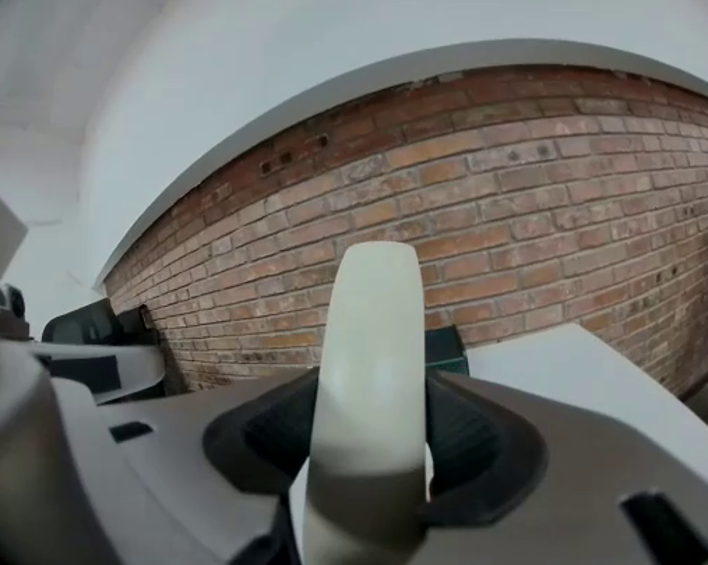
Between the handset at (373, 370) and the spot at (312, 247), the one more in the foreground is the handset at (373, 370).
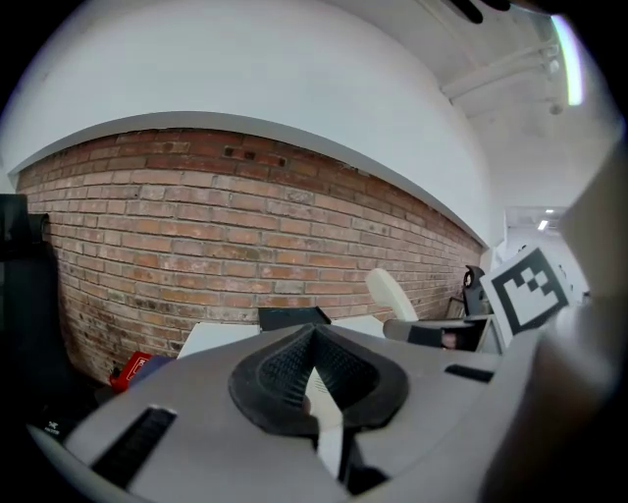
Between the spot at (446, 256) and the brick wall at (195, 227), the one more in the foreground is the brick wall at (195, 227).
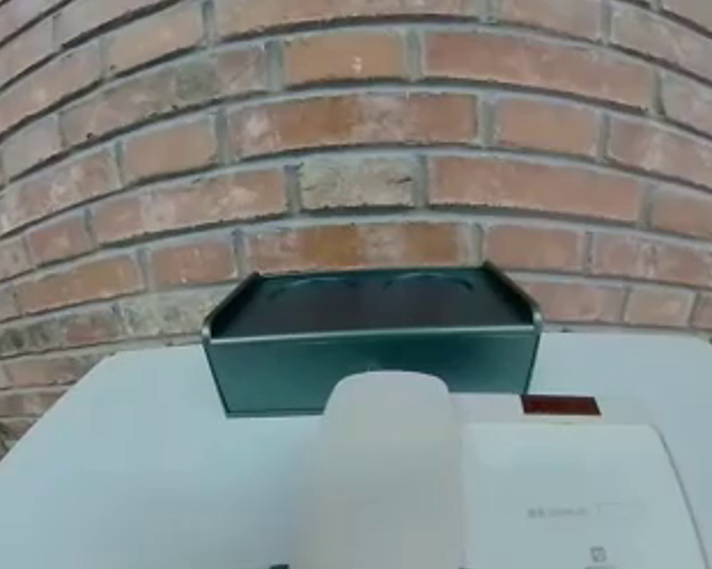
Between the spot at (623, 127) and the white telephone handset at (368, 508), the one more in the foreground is the white telephone handset at (368, 508).
